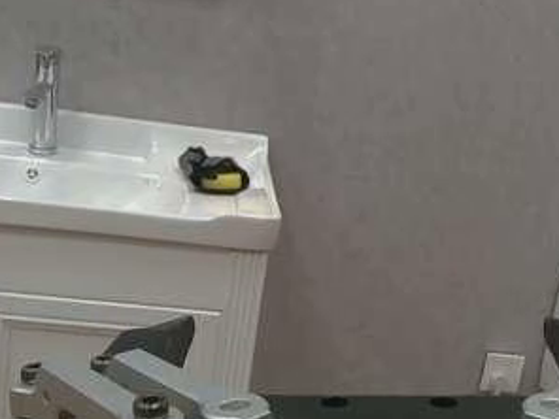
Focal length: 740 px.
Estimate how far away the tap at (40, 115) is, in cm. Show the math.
Physical size ≈ 19.3 cm
Endpoints: (39, 155), (42, 48)
Size in the image = √((42 - 39)² + (155 - 48)²) = 107 px
Distance = focal length · physical size / size in the image = 740 · 19.3 / 107 = 133.5 cm
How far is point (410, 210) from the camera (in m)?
1.529
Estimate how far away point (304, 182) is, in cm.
148.5
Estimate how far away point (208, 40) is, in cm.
139.3
